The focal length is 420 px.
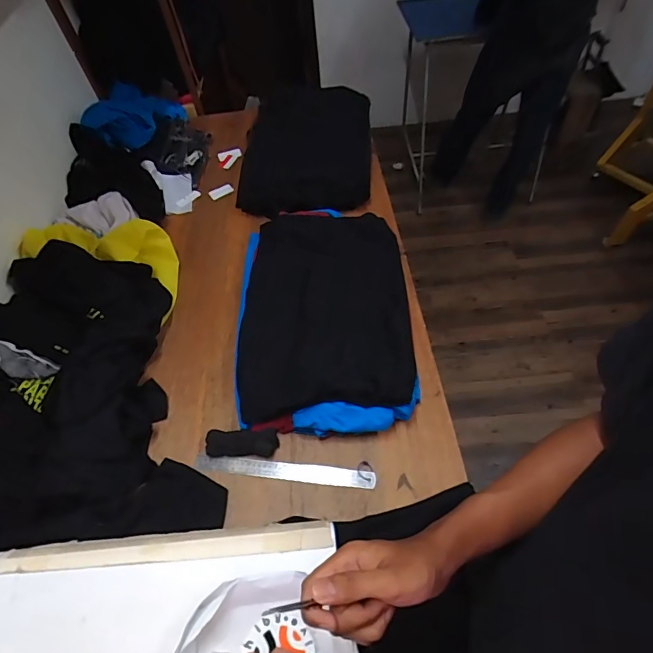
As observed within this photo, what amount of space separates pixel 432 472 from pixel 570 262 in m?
1.779

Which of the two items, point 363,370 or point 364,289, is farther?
point 364,289

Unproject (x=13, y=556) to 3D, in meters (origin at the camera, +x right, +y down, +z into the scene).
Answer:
(-0.403, 0.297, 0.543)

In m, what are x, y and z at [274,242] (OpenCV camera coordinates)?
(-0.124, -0.200, 1.009)

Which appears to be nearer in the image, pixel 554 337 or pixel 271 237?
pixel 271 237

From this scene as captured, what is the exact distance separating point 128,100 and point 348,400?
1.202 metres

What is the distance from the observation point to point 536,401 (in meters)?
1.649

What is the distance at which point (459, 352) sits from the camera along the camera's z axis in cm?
177.3

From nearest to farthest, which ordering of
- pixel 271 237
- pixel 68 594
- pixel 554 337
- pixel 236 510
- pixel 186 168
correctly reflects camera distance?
pixel 68 594, pixel 236 510, pixel 271 237, pixel 186 168, pixel 554 337

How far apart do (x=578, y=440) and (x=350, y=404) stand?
15.18 inches

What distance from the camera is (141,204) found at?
44.21 inches

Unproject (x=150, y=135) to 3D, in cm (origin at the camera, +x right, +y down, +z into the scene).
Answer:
(-51.5, -56.0, 123.3)

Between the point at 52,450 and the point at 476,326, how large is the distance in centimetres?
161.3

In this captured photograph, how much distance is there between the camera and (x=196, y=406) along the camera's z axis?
83.9 cm

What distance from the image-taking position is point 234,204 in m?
1.165

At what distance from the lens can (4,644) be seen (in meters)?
0.487

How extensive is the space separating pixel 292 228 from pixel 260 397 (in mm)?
456

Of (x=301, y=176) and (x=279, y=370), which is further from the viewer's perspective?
(x=301, y=176)

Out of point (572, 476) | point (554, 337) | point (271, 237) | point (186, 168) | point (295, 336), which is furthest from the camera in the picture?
point (554, 337)

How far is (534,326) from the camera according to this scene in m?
1.847

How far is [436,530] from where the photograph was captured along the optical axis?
0.396m

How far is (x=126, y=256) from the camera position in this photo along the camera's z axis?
0.990 m

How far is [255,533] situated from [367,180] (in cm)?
115.5
